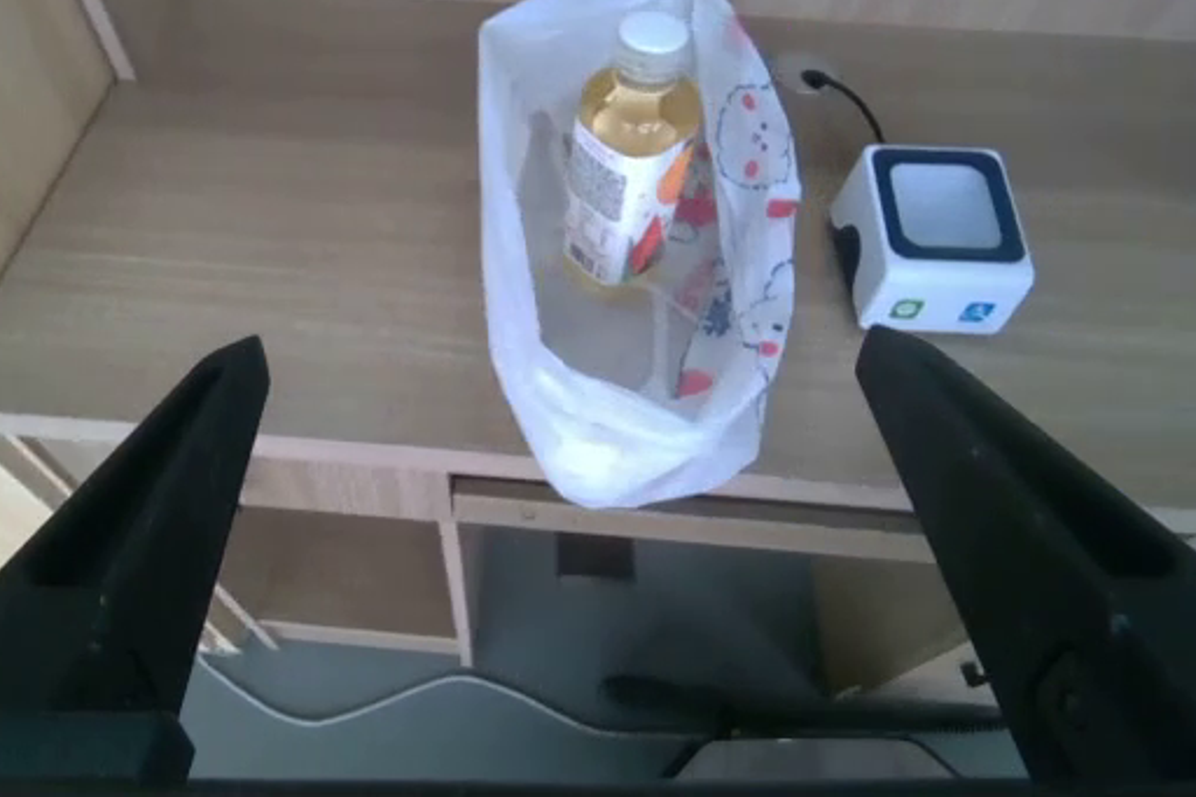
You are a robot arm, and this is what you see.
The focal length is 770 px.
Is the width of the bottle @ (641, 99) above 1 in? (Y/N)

Y.

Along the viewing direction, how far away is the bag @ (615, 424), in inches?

14 in.

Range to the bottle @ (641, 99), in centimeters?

39 cm.

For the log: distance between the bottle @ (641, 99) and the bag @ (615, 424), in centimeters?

17 cm.

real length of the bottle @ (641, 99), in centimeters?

16 cm.

